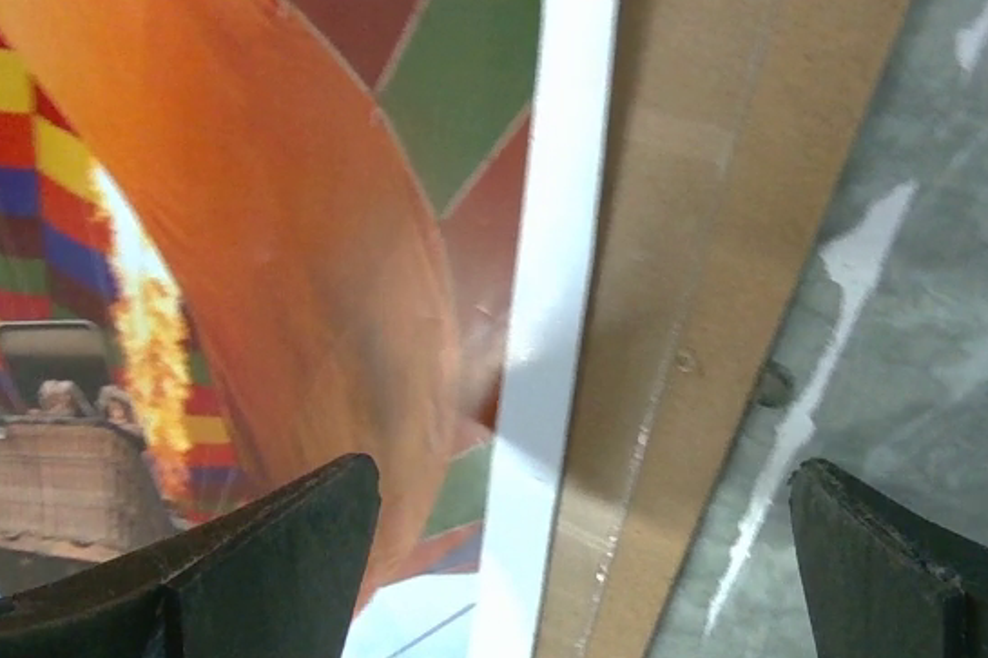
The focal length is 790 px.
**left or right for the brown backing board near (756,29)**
Right.

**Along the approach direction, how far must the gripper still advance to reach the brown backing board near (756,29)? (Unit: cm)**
About 4.4 centimetres.

